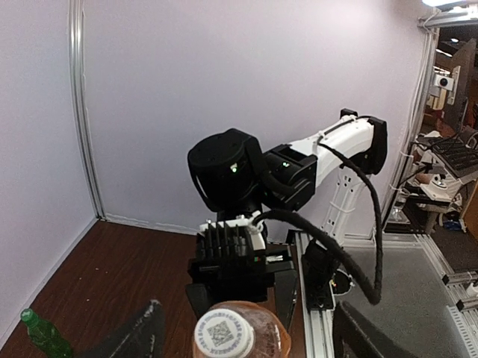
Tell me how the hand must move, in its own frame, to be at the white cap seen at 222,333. left 1.3 centimetres; down 2.9 centimetres; forward 0.9 centimetres
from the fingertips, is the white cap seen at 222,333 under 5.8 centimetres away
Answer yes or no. yes
